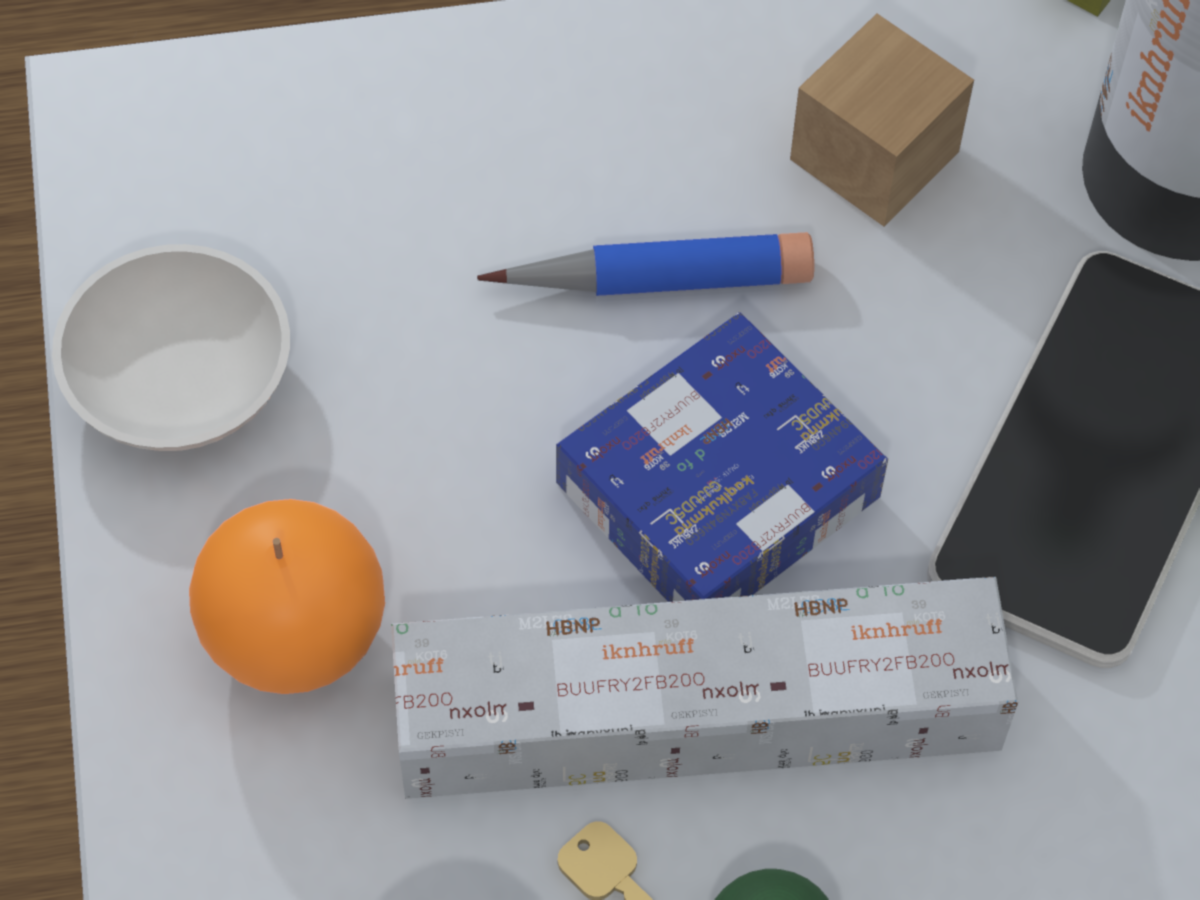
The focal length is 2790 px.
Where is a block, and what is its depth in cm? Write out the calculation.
Pixel: (880, 119)
Edges: (830, 188), (929, 49)
Size in the image = sqrt((929 - 830)**2 + (188 - 49)**2) = 171 px
Actual size ~ 6.2 cm
Depth = focal length * actual size / size in the image = 2790 * 6.2 / 171 = 101.2 cm
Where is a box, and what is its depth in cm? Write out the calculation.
Pixel: (720, 468)
Edges: (617, 547), (820, 392)
Size in the image = sqrt((820 - 617)**2 + (547 - 392)**2) = 255 px
Actual size ~ 8.7 cm
Depth = focal length * actual size / size in the image = 2790 * 8.7 / 255 = 95.2 cm
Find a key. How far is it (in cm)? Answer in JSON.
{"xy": [600, 864], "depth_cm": 89.3}
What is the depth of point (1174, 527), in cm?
94.9
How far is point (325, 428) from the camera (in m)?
0.97
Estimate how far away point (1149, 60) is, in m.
0.94
